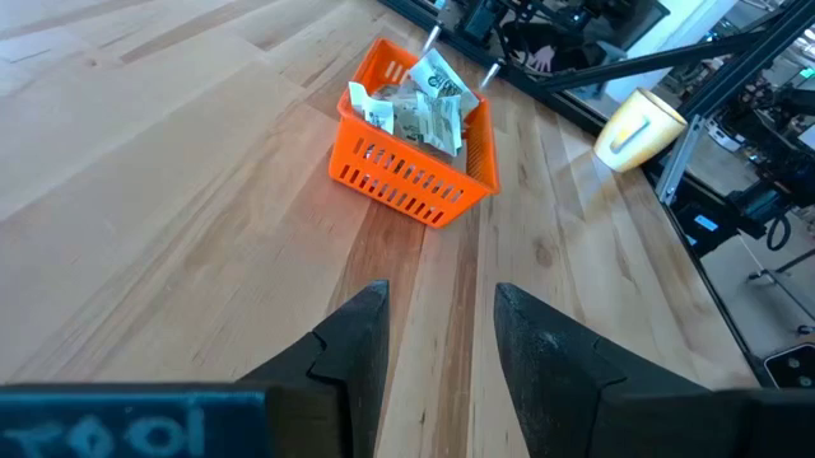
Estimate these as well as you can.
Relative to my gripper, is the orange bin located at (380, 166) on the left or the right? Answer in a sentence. Relative to the end effector, the orange bin located at (380, 166) falls on the left.
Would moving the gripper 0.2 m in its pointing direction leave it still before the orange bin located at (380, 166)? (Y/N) N
